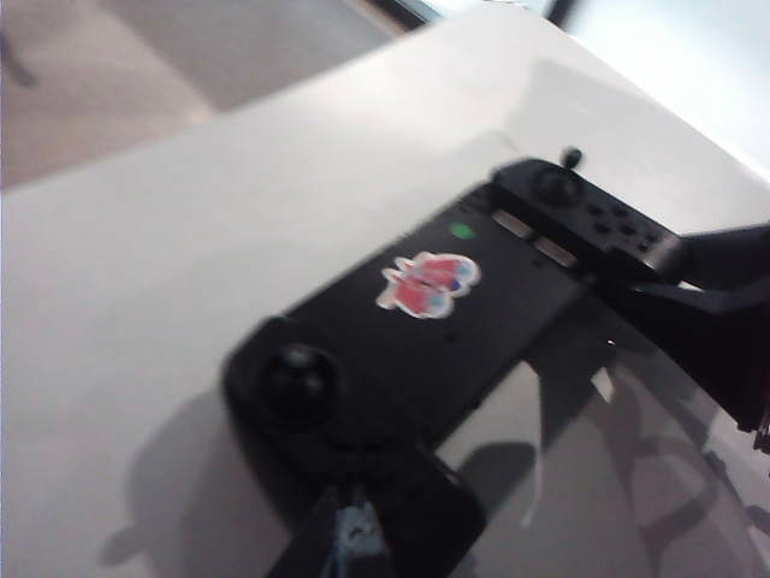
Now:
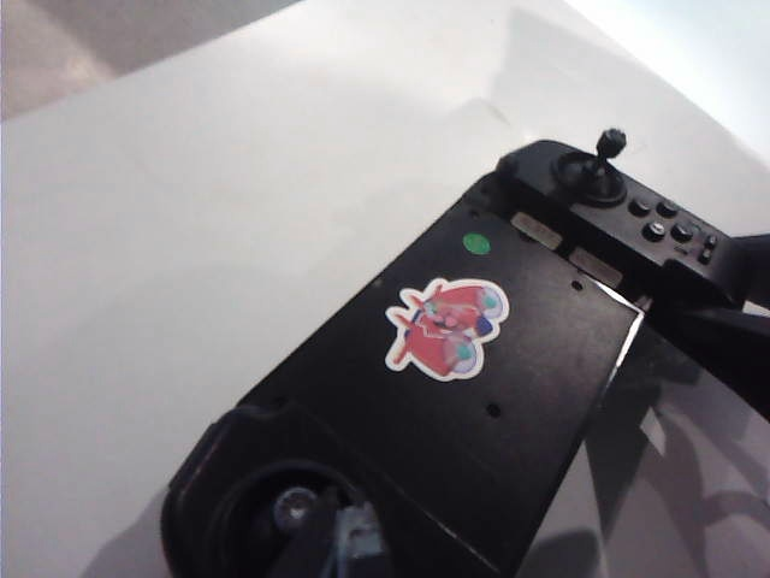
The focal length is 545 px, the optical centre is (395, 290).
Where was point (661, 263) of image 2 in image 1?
[604, 249]
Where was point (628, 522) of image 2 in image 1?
[566, 443]
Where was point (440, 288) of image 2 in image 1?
[426, 258]
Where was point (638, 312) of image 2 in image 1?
[581, 284]
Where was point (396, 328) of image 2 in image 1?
[387, 281]
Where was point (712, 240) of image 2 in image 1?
[654, 234]
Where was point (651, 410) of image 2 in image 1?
[604, 369]
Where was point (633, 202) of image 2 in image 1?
[591, 204]
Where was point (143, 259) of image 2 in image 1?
[224, 231]
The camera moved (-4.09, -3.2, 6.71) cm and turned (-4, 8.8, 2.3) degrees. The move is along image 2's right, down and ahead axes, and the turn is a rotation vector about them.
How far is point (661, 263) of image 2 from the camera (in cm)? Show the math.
Match in image 1: (604, 249)
Lens distortion: small
With the camera's turn undone = (604, 249) rotated by (4, -8.8, -2.3) degrees = (511, 207)
Disparity in x = 511 - 661 = -150 px
Pixels from centre = 511 - 395 = 116 px
Depth = (focal length * move right - pixels from centre * move ahead) / disparity = (545 * (-4.09) - 116 * 6.71) / (-150) = (-2229.05 - 778.36) / (-150) = -3007.41 / (-150) = 20.0 cm
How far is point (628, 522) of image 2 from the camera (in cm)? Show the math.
Match in image 1: (566, 443)
Lens distortion: small
With the camera's turn undone = (566, 443) rotated by (4, -8.8, -2.3) degrees = (481, 393)
Disparity in x = 481 - 628 = -147 px
Pixels from centre = 481 - 395 = 86 px
Depth = (focal length * move right - pixels from centre * move ahead) / disparity = (545 * (-4.09) - 86 * 6.71) / (-147) = (-2229.05 - 577.06) / (-147) = -2806.11 / (-147) = 19.1 cm
